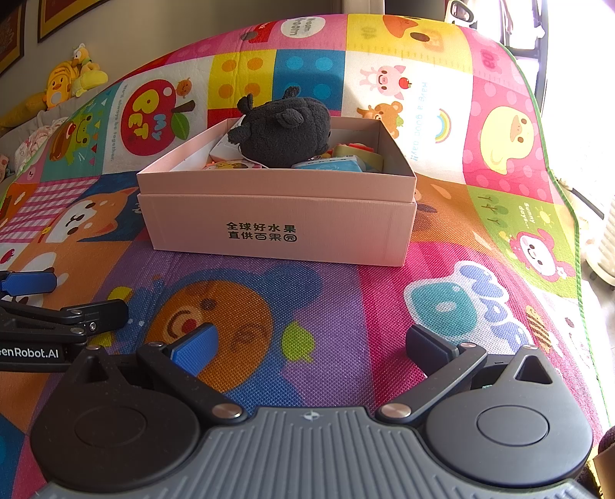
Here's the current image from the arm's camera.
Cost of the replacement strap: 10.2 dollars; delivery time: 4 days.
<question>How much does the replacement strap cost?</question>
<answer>10.2 dollars</answer>
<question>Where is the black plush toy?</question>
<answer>In the box, on top of other items</answer>
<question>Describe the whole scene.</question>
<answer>An open box filled with assorted items sits on a colourful patchwork mat decorated with cartoon animals and fruit. The mat rises up behind the box, with yellow plush toys at the upper left and a bright area at the right. Dark gripper parts fill the foreground, and part of another gripper is visible at the left.</answer>
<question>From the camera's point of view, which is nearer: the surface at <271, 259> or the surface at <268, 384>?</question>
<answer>the surface at <268, 384></answer>
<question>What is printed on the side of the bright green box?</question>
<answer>The box is actually pale pink, and it has dark Chinese characters printed on its side.</answer>
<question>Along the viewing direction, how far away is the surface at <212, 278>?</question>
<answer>19.1 centimeters</answer>
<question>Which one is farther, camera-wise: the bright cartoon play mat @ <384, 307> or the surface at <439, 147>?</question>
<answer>the surface at <439, 147></answer>
